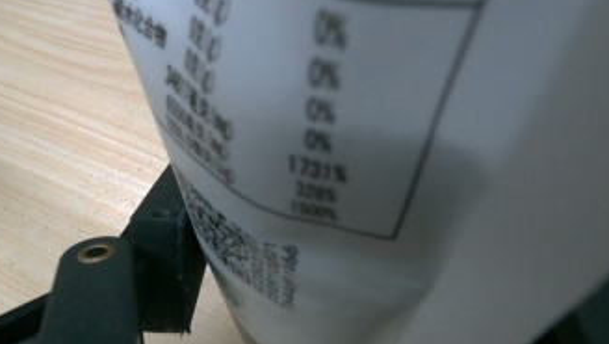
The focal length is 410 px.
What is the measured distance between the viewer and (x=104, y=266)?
70mm

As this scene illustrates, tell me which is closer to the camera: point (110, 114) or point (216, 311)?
point (216, 311)

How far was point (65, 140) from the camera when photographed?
161mm

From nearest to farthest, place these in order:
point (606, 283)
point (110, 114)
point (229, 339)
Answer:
point (606, 283), point (229, 339), point (110, 114)

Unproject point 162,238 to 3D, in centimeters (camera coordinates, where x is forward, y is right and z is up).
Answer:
(7.9, -2.8, -1.3)

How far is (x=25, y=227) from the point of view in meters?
0.135

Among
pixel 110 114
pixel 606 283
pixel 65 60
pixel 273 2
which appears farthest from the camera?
pixel 65 60

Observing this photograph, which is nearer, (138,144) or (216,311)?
(216,311)

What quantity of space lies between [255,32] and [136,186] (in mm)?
124

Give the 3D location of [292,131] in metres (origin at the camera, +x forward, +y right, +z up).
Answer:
(0.044, -0.001, 0.005)

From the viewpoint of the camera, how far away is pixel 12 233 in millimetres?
133

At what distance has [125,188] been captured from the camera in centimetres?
14.7

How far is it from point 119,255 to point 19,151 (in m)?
0.120

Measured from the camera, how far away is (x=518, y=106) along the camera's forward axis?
0.123ft

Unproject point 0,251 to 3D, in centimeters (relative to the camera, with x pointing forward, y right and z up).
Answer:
(12.9, -10.2, -2.7)

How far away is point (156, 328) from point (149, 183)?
0.077m

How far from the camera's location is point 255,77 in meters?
0.042

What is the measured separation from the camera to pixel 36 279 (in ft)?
0.407

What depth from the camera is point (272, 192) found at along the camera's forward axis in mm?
51

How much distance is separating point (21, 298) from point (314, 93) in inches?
5.01

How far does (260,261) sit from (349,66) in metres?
0.035

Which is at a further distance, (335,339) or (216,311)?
(216,311)
